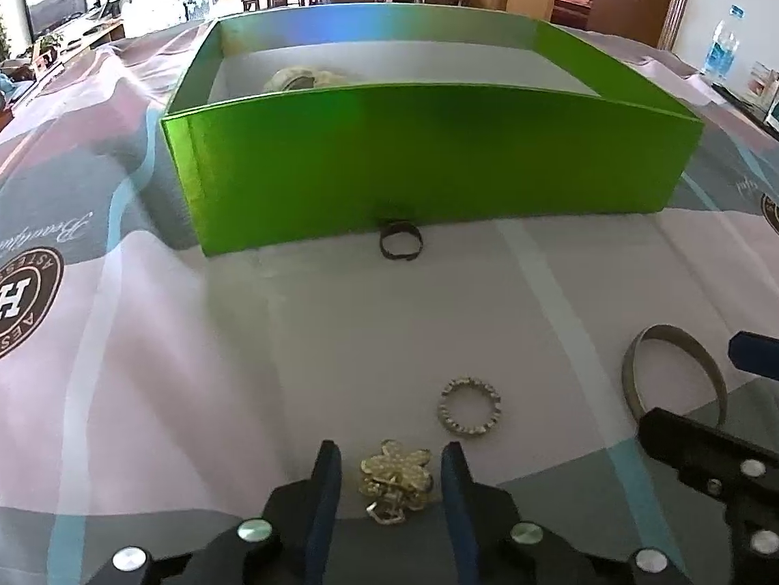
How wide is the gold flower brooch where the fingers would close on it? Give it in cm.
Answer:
2.2 centimetres
